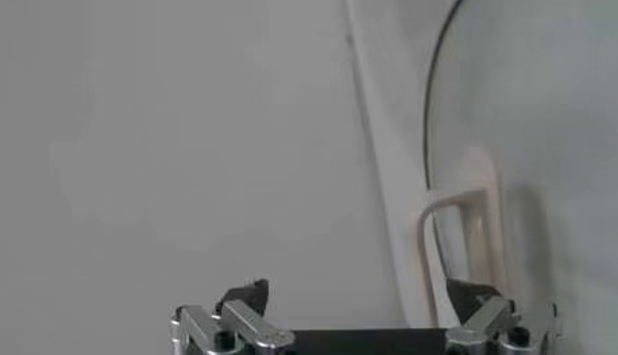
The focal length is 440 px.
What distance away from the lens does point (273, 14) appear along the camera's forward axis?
1.735 feet

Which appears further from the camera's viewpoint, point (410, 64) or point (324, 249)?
point (324, 249)

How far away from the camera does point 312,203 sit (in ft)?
1.847

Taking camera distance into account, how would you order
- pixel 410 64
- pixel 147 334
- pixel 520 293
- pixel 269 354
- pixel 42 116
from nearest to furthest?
1. pixel 269 354
2. pixel 520 293
3. pixel 410 64
4. pixel 42 116
5. pixel 147 334

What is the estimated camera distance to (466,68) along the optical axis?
0.260 m

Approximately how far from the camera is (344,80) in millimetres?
547

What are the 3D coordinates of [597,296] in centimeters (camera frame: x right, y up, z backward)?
(12.6, -5.2, -18.5)

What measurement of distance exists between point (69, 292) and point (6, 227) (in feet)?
0.340

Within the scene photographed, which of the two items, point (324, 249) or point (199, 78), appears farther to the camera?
point (324, 249)

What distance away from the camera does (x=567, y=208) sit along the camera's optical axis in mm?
192

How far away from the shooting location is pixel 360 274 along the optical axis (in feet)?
1.911

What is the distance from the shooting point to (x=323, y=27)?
0.536 meters

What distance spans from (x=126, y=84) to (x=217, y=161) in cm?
13.5

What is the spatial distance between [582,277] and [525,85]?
0.092 meters

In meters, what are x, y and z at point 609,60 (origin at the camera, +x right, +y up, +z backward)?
(0.108, 0.042, -0.152)

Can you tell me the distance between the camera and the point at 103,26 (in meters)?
0.513

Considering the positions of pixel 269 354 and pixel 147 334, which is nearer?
pixel 269 354

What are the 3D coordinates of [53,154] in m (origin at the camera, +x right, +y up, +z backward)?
(-0.294, 0.026, -0.526)

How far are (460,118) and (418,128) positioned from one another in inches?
3.53

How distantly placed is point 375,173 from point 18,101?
421 millimetres

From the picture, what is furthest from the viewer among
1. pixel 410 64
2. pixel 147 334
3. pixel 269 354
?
pixel 147 334

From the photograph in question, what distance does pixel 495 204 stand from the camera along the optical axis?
10.00 inches

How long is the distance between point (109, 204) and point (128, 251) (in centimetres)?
6.2
